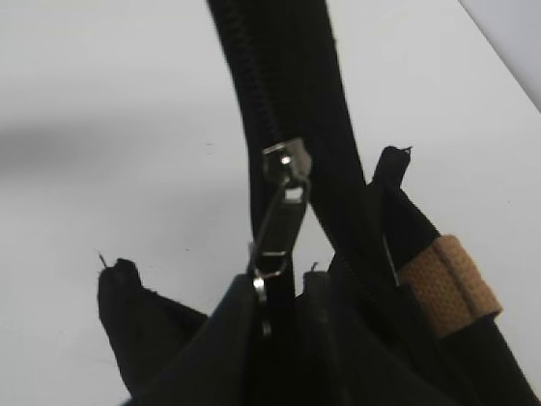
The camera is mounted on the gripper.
With respect to the gripper tips, the lateral displacement of the silver slider at x=287, y=159 is 0.1 cm to the right.
For the jaws to point directly at the silver slider at x=287, y=159, the camera frame direction is up.
The silver slider at x=287, y=159 has a depth from the camera of 9.7 cm.
